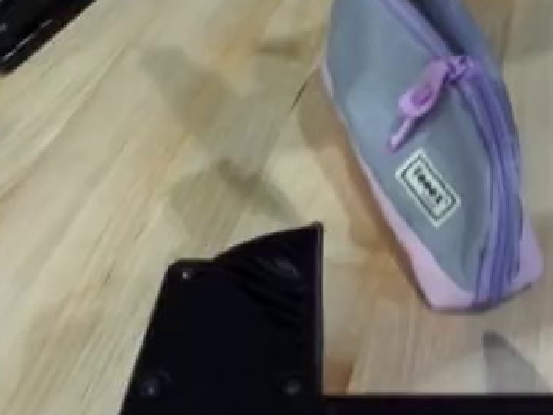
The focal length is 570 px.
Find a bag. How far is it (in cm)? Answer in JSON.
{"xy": [412, 75], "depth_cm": 31.1}
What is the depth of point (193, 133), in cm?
38.0
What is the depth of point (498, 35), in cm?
45.3
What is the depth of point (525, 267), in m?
0.308
